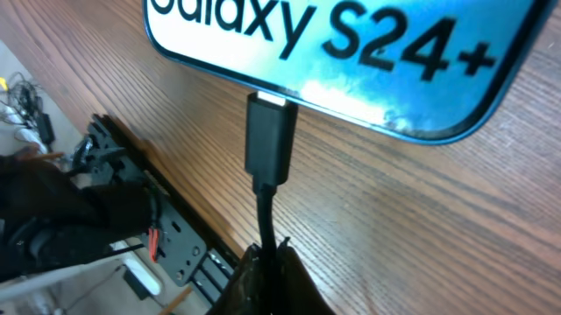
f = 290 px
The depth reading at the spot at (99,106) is 40.7 centimetres.
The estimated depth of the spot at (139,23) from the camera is 36.3 centimetres.
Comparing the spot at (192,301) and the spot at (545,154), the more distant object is the spot at (192,301).
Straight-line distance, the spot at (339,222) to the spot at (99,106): 37.1 centimetres.
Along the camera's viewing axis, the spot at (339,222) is 25.7 centimetres out.
